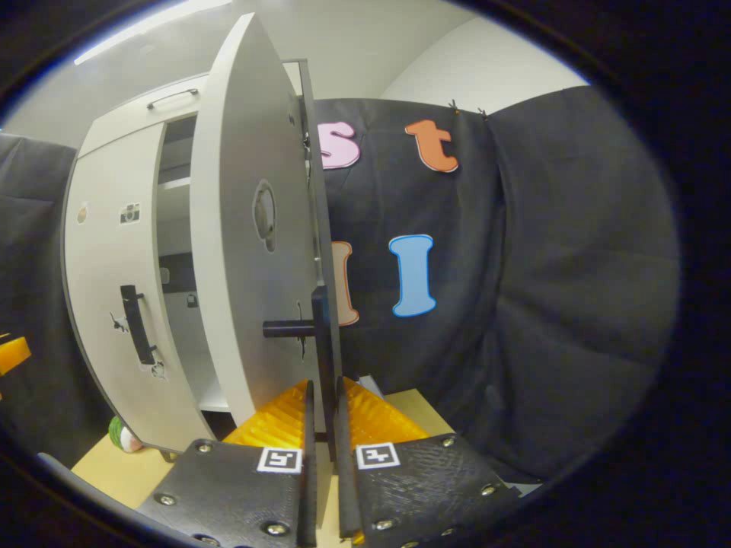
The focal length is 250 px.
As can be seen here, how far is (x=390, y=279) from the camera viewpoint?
2.937ft

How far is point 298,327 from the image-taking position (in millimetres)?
114

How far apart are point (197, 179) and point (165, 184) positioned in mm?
381

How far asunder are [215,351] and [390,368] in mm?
959

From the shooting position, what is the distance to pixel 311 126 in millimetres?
319

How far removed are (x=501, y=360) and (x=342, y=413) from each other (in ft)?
3.693

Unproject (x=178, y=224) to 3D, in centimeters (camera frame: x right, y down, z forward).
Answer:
(-50.6, -16.2, 52.3)

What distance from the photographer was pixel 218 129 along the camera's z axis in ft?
0.253

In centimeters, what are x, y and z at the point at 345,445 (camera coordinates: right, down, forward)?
(-0.3, 6.8, 6.6)

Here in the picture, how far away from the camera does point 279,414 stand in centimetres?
8.7

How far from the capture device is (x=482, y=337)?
1.005 meters

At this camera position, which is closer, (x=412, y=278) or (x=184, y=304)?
(x=184, y=304)

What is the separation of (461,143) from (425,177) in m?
0.302

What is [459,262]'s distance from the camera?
3.043ft

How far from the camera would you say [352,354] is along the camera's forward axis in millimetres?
902

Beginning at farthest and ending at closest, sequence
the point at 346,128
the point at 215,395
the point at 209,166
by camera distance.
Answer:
the point at 346,128 > the point at 215,395 > the point at 209,166

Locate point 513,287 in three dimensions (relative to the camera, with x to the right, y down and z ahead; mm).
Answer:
(617, 56, 883)

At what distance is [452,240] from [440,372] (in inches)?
25.32

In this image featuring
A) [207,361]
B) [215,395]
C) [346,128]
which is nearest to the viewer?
[215,395]

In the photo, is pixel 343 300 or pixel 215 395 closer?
pixel 215 395

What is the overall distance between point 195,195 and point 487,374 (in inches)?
50.75

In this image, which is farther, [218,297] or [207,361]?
[207,361]

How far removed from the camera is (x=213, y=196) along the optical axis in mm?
81
